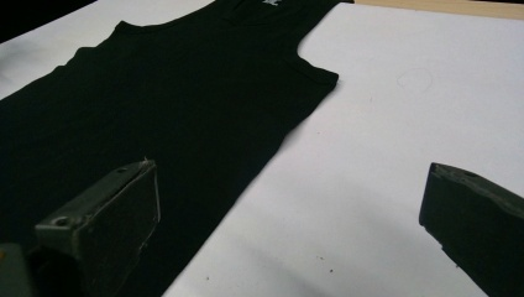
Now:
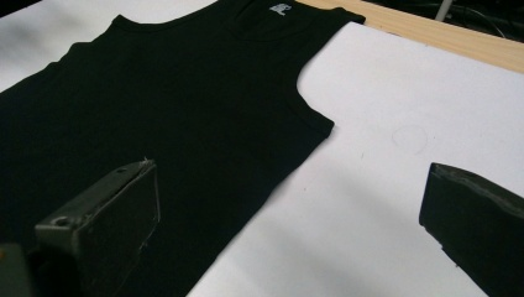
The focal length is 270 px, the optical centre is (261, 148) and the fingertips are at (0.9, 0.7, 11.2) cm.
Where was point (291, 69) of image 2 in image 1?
[290, 41]
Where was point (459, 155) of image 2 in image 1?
[464, 87]
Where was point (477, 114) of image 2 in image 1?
[477, 55]
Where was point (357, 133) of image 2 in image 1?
[363, 81]
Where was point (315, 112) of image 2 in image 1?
[319, 69]
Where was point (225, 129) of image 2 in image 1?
[231, 93]
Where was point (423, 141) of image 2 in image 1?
[428, 81]
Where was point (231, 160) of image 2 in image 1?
[240, 116]
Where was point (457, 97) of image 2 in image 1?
[454, 44]
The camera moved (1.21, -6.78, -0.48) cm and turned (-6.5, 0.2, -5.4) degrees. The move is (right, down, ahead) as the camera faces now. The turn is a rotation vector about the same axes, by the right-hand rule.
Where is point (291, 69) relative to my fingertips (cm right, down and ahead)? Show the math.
Same point in image 1: (290, 41)
Lens distortion: small
Corrected for the turn = (290, 41) rotated by (6.5, -0.2, 5.4) degrees = (303, 7)
Disparity in y = 7 - 69 = -62 px
Pixels from centre = 7 - 148 = -141 px
Depth = (focal length × move down - pixels from centre × move ahead) / disparity = (270 × (-6.78) - (-141) × (-0.48)) / (-62) = (-1830.6 - 67.68) / (-62) = -1898.28 / (-62) = 30.6 cm
Right of the camera = (x - centre x) × depth / focal length = (291 - 261) × 30.6 / 270 = 3.4 cm
Down from the camera = (y - centre y) × depth / focal length = (69 - 148) × 30.6 / 270 = -9.0 cm
From the fingertips = (right, down, depth) - fingertips = (3.4, -9.0, 30.6) - (0.9, 0.7, 11.2) = (2.5, -9.7, 19.4) cm
Between the fingers? no
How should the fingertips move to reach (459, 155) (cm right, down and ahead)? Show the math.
Same point in image 1: (464, 87)
Lens distortion: small
Corrected for the turn = (464, 87) rotated by (6.5, -0.2, 5.4) degrees = (475, 74)
Disparity in y = 74 - 155 = -81 px
Pixels from centre = 74 - 148 = -74 px
Depth = (focal length × move down - pixels from centre × move ahead) / disparity = (270 × (-6.78) - (-74) × (-0.48)) / (-81) = (-1830.6 - 35.52) / (-81) = -1866.12 / (-81) = 23.0 cm
Right of the camera ≈ 17.0 cm
Down from the camera ≈ 0.6 cm
From the fingertips = (right, down, depth) - fingertips = (17.0, 0.6, 23.0) - (0.9, 0.7, 11.2) = (16.1, -0.1, 11.8) cm
Between the fingers? no
